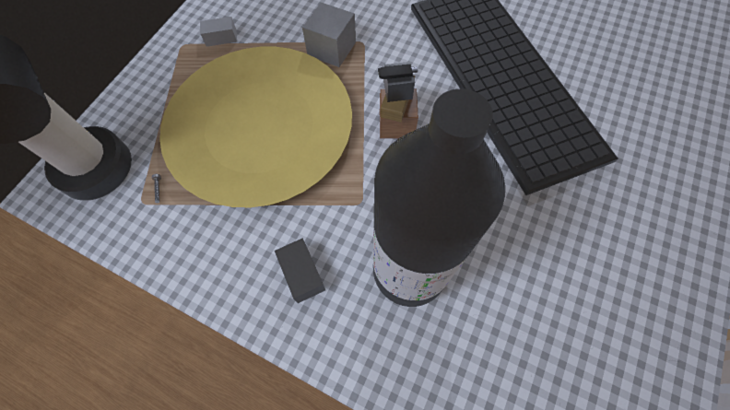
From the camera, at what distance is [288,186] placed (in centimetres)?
52.2

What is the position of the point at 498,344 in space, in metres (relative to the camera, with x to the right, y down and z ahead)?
(0.146, 0.153, 0.459)

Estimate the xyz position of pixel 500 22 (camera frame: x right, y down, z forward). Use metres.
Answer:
(0.205, -0.278, 0.627)

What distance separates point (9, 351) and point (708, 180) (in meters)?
1.716

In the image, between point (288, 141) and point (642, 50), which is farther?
point (642, 50)

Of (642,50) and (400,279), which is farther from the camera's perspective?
(642,50)

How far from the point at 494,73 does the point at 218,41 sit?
0.423 m

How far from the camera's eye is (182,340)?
121.8cm

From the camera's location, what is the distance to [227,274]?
1.619 ft

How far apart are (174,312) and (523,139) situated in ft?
3.747

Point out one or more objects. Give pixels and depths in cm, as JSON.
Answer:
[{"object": "bottle", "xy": [434, 199], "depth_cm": 24.2}, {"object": "plate", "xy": [255, 126], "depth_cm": 57.3}, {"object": "block", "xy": [300, 271], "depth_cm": 46.2}]

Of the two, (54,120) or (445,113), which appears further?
(54,120)

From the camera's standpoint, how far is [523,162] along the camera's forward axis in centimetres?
53.0

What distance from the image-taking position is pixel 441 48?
2.007 feet

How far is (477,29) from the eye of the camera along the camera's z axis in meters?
0.622

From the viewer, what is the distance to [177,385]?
3.835ft

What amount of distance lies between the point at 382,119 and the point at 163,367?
1.074 meters

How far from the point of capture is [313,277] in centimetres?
45.9
